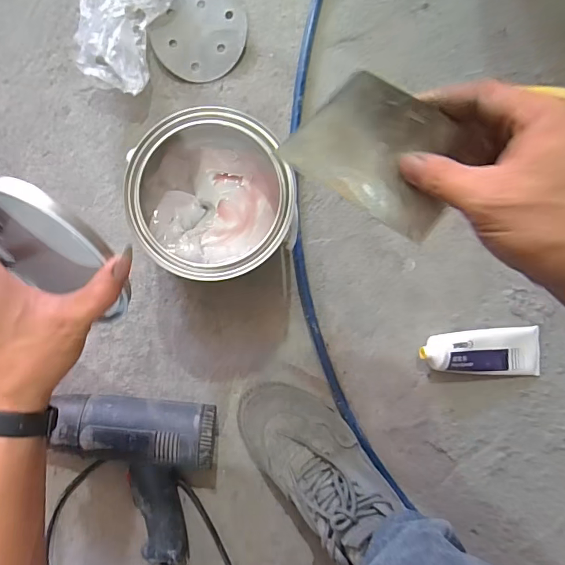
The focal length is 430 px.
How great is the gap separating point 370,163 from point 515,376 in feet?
1.264

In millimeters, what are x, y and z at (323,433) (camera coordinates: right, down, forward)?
(41, 168, 488)

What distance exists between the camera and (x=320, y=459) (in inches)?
18.45

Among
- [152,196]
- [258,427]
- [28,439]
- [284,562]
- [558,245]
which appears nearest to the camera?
[558,245]

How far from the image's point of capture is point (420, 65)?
0.545m

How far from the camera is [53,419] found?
283 millimetres

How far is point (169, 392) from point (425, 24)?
53.5 centimetres

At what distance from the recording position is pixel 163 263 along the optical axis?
374 mm

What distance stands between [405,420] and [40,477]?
412mm

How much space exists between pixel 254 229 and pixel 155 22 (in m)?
0.304

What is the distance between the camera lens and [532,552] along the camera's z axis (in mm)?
564

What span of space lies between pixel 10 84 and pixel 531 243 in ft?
1.893

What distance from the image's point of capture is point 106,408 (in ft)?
1.472

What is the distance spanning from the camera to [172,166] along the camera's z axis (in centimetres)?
41.1

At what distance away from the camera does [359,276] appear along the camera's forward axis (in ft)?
1.781

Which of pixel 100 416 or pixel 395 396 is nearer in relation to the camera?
pixel 100 416

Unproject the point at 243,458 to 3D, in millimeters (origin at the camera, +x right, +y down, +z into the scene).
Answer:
(-51, 216, 522)

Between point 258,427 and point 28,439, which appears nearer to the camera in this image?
point 28,439

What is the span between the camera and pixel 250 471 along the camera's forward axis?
52.2cm

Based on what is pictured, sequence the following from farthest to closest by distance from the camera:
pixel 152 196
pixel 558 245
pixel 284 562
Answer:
pixel 284 562, pixel 152 196, pixel 558 245

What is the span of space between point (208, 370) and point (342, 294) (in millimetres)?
188

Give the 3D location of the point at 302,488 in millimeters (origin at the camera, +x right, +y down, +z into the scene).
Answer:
(17, 217, 457)

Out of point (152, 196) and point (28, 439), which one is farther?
point (152, 196)
